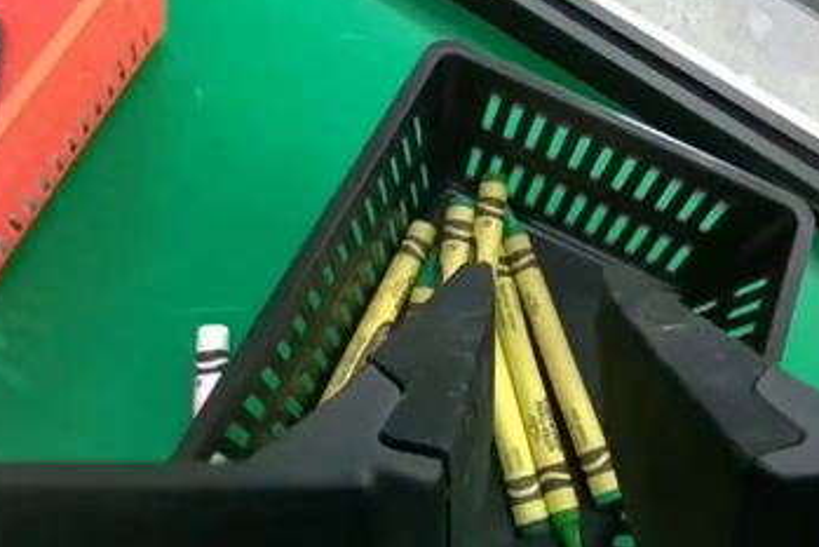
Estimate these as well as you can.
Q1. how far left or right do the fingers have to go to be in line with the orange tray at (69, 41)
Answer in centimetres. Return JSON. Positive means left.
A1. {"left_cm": 11.5}

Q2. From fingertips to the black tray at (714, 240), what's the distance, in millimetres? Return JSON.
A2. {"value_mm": 121}

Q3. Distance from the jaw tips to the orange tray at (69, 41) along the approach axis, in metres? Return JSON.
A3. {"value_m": 0.093}

